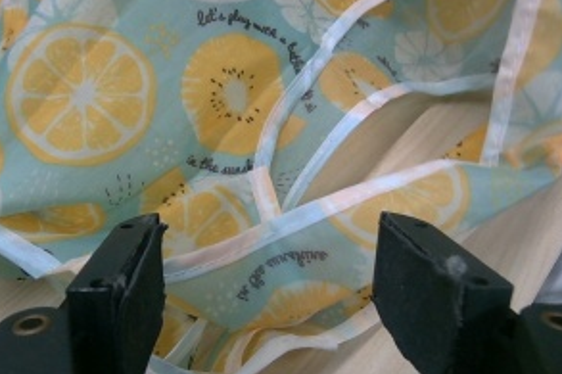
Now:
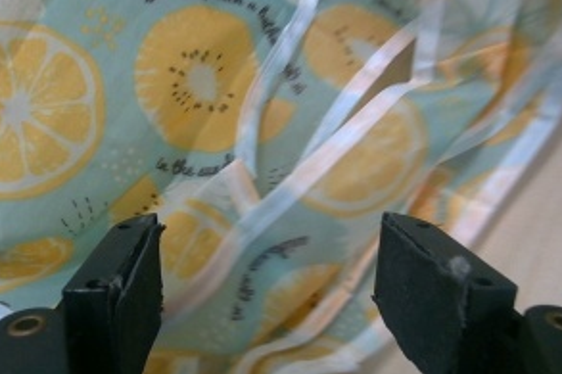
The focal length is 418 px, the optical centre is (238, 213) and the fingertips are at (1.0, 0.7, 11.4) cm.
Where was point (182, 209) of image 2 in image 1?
[210, 191]
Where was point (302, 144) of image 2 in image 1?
[309, 154]
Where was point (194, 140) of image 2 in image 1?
[221, 143]
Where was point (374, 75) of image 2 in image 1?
[375, 106]
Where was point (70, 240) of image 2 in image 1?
[104, 212]
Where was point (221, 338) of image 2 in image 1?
[223, 308]
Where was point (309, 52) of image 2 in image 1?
[323, 80]
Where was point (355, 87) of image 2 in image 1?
[358, 111]
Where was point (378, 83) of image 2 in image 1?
[377, 113]
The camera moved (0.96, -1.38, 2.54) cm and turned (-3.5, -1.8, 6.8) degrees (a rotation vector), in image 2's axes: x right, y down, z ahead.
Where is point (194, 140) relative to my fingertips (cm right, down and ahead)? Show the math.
Match in image 1: (221, 143)
Lens distortion: small
Without the rotation = (221, 143) rotated by (3.5, 1.8, -6.8) degrees = (224, 118)
Parallax in x = 224 − 194 = 30 px
Pixels from centre = 224 − 238 = -14 px
Depth = (focal length × move right − pixels from centre × move ahead) ÷ parallax = (418 × 0.96 − (-14) × 2.54) ÷ 30 = (401.28 − (-35.56)) ÷ 30 = 436.84 ÷ 30 = 14.6 cm
Right of the camera = (x − centre x) × depth ÷ focal length = (194 − 238) × 14.6 ÷ 418 = -1.5 cm
Down from the camera = (y − centre y) × depth ÷ focal length = (140 − 213) × 14.6 ÷ 418 = -2.5 cm
Offset = (right, down, depth) − fingertips = (-1.5, -2.5, 14.6) − (1.0, 0.7, 11.4) = (-2.5, -3.2, 3.2) cm
Between the fingers? no
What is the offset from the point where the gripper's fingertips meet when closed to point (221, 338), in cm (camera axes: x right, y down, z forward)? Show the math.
Match in image 1: (223, 308)
Lens distortion: small
Without the rotation = (223, 308) rotated by (3.5, 1.8, -6.8) degrees = (246, 282)
Parallax in y = 282 − 338 = -56 px
Pixels from centre = 282 − 213 = 69 px
Depth = (focal length × move down − pixels from centre × move ahead) ÷ parallax = (418 × (-1.38) − 69 × 2.54) ÷ (-56) = (-576.84 − 175.26) ÷ (-56) = -752.1 ÷ (-56) = 13.4 cm
Right of the camera = (x − centre x) × depth ÷ focal length = (221 − 238) × 13.4 ÷ 418 = -0.5 cm
Down from the camera = (y − centre y) × depth ÷ focal length = (338 − 213) × 13.4 ÷ 418 = 4.0 cm
Offset = (right, down, depth) − fingertips = (-0.5, 4.0, 13.4) − (1.0, 0.7, 11.4) = (-1.5, 3.3, 2.0) cm
Between the fingers? no
